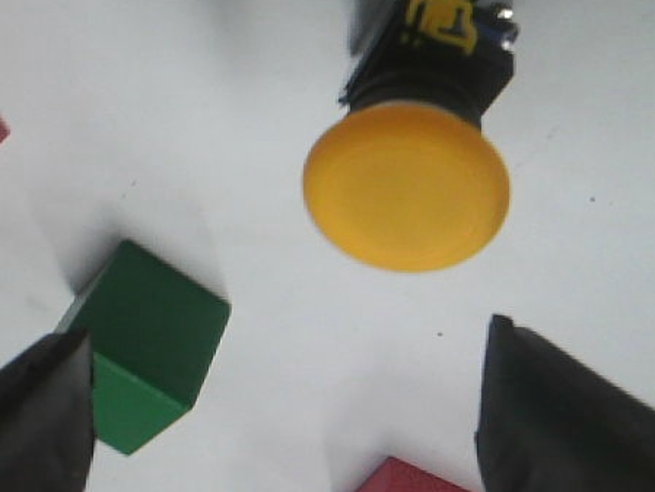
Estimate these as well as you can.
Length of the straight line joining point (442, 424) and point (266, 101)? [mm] Around 151 millimetres.
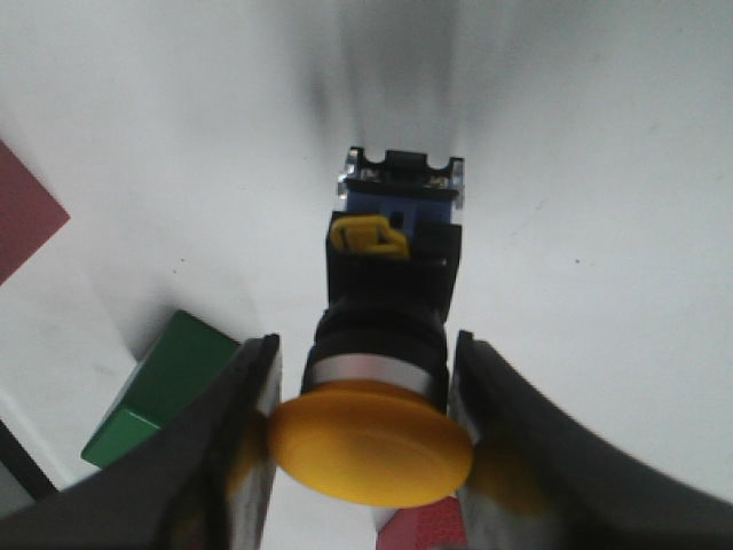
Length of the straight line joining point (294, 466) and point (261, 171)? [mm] Around 112 millimetres.
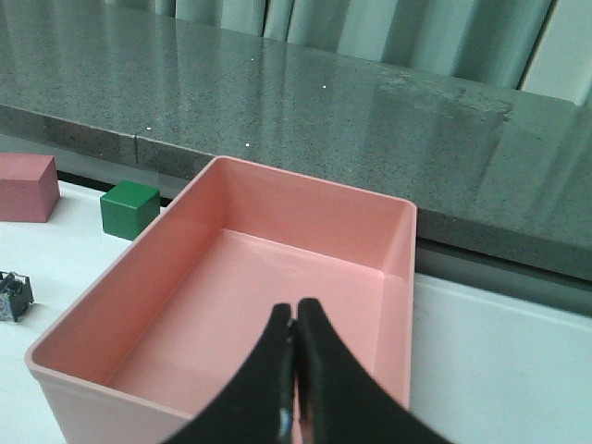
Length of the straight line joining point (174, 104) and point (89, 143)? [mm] Around 139 millimetres.
